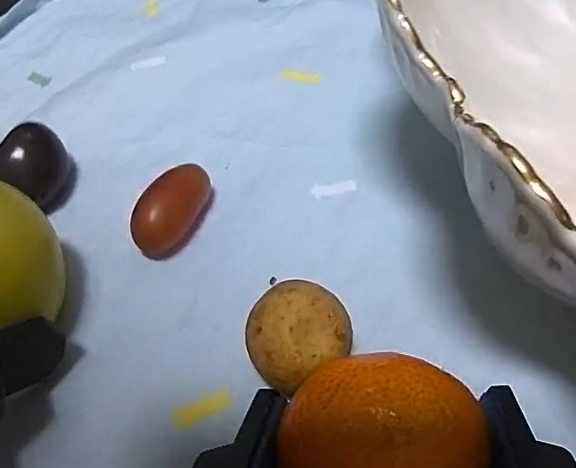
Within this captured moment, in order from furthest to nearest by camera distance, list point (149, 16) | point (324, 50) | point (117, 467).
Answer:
point (149, 16) → point (324, 50) → point (117, 467)

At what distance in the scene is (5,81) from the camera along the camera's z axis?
0.213 m

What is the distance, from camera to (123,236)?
16.2 centimetres

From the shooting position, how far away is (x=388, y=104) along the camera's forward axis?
0.189 m

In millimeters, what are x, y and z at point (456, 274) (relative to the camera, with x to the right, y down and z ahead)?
(48, 12, 148)

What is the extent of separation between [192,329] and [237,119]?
0.261 feet

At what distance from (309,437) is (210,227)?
0.082 meters

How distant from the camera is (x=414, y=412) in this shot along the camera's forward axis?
9.2 cm

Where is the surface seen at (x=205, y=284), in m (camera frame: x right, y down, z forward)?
(-0.024, 0.014, 0.151)

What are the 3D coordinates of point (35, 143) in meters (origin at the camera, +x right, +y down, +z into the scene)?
(-0.084, -0.030, 0.161)

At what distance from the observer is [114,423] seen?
0.424 feet

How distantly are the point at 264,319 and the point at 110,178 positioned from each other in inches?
3.32

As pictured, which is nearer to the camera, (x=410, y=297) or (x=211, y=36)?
(x=410, y=297)

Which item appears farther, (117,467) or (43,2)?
(43,2)

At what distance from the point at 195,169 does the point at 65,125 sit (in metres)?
0.070

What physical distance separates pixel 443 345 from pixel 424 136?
0.077 meters

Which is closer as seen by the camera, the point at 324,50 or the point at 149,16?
the point at 324,50

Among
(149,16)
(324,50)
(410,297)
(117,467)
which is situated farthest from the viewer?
(149,16)

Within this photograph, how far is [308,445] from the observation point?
9.5 centimetres

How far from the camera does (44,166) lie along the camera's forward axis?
0.161m

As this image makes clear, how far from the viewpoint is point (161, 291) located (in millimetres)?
151

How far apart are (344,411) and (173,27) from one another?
18.8cm

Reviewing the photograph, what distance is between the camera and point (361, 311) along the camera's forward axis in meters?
0.143
